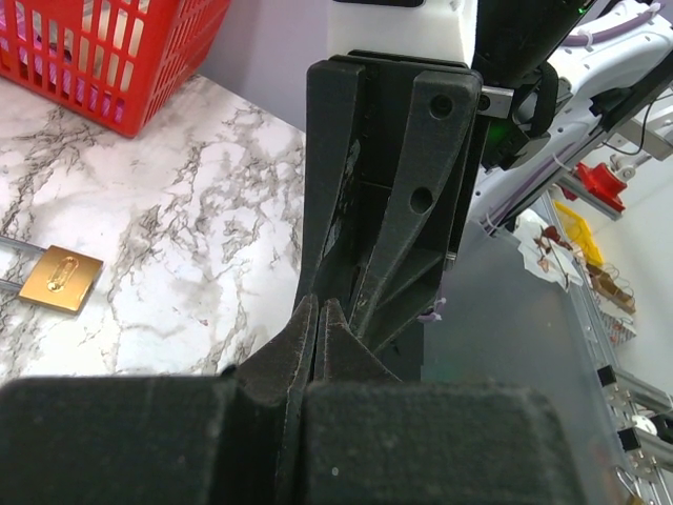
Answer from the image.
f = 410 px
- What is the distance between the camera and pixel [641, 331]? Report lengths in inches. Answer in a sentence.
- That's 87.2 inches.
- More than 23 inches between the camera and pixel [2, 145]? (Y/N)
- N
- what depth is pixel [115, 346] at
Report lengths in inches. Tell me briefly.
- Depth: 14.0 inches.
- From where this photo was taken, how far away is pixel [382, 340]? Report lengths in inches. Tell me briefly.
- Looks like 6.8 inches.
